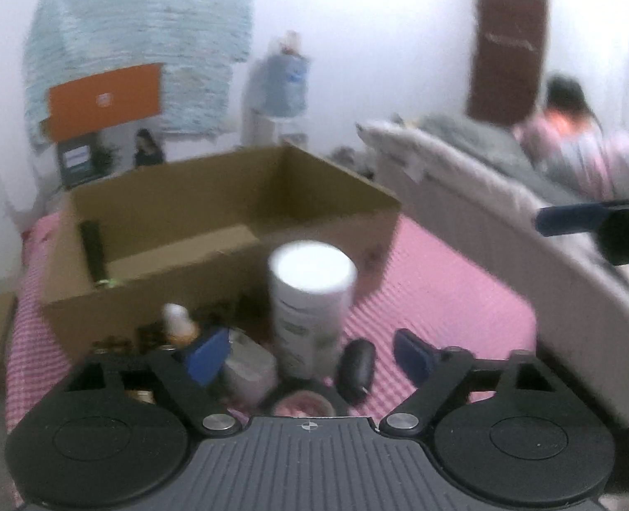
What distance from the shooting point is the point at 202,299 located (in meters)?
0.197

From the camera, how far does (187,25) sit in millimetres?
1214

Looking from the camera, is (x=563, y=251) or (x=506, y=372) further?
(x=563, y=251)

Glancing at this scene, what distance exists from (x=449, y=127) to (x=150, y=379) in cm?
96.3

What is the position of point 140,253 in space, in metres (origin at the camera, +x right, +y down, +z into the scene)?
(-0.221, -0.004, 0.350)

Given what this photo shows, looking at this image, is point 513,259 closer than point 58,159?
Yes

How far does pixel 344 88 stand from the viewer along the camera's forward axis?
6.267ft

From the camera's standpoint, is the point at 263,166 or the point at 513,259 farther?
the point at 513,259

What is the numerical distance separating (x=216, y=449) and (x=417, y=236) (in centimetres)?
42.4

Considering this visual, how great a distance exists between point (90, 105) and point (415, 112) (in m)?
2.346

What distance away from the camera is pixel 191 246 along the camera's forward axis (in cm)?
37.6

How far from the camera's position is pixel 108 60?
1.091 m

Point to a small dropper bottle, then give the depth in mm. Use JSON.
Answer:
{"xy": [177, 324], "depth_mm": 166}

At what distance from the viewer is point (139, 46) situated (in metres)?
1.143

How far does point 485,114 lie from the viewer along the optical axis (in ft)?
7.977

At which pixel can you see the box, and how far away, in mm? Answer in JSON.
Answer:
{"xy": [210, 217], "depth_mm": 393}

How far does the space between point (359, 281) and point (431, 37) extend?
8.768ft

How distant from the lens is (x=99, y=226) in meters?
0.303

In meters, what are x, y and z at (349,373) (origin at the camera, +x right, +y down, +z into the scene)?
(0.028, 0.092, 0.230)

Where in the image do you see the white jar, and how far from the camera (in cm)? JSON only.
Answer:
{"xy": [310, 305], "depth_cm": 17.4}
